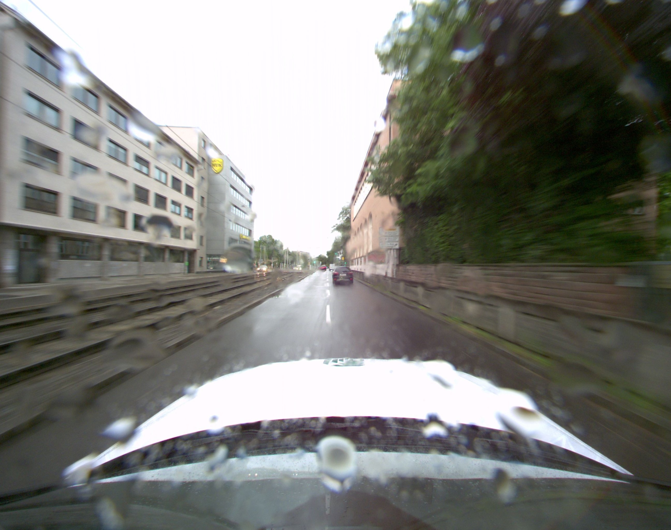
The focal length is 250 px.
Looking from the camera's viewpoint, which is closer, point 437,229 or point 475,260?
point 475,260

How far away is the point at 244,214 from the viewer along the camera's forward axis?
5123cm

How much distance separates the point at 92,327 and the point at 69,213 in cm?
2030

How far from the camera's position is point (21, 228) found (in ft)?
52.6

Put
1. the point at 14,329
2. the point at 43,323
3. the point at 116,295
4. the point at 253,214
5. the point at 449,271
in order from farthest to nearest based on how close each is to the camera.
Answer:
the point at 253,214
the point at 116,295
the point at 449,271
the point at 43,323
the point at 14,329

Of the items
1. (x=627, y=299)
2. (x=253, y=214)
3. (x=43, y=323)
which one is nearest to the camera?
(x=627, y=299)

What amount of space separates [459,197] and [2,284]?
2613 cm

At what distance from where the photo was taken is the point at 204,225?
3979 centimetres

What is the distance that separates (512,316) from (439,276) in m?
7.54

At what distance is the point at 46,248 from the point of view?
1762cm

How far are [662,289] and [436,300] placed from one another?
430 cm

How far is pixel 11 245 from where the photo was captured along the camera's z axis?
15498 millimetres

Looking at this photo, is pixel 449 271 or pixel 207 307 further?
pixel 449 271

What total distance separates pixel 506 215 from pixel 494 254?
4.30 feet

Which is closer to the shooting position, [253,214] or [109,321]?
[109,321]

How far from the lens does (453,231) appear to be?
10.9 metres

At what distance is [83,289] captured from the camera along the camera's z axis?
54.5 ft

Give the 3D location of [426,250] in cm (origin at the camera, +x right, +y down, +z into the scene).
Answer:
(498, -74, 1449)

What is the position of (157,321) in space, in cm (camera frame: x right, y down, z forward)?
(-501, 156, 689)

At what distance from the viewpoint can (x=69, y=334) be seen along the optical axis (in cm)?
544

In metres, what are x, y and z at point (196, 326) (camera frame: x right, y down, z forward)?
(-3.40, 1.47, 5.91)

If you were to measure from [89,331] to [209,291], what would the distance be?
8.76m

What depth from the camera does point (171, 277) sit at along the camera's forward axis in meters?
30.3
